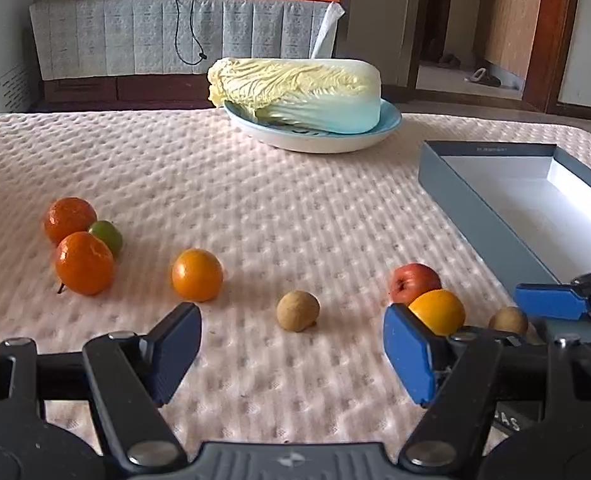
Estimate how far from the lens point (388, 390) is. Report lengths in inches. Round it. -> ~9 inches
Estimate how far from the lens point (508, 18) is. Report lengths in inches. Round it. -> ~114 inches
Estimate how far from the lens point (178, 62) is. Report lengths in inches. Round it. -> ~67 inches
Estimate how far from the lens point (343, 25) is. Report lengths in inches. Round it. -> ~81 inches
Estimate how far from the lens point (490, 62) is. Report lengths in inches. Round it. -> ~127 inches
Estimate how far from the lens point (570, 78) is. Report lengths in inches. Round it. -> ~95 inches
